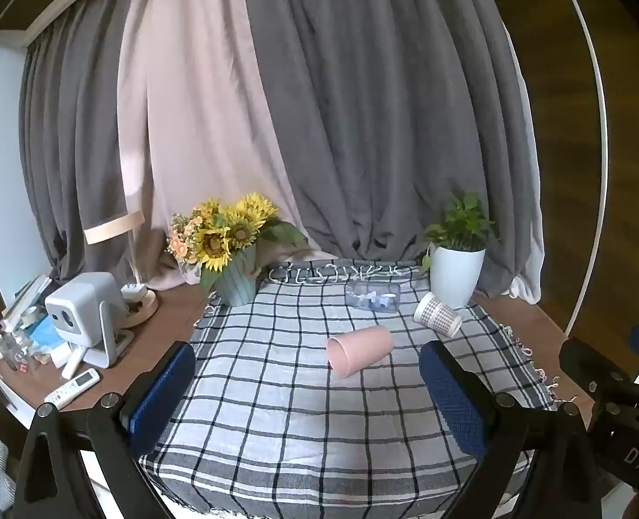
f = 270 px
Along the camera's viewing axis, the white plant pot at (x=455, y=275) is 22 inches out.
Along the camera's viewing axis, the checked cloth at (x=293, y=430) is 13 inches out.
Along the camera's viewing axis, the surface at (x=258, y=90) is 24 inches out.
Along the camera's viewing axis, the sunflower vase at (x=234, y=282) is 25 inches out.
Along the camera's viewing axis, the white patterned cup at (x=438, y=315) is 20 inches out.
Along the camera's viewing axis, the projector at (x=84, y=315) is 15 inches out.
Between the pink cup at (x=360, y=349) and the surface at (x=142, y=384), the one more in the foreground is the surface at (x=142, y=384).
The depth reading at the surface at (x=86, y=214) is 25 inches.
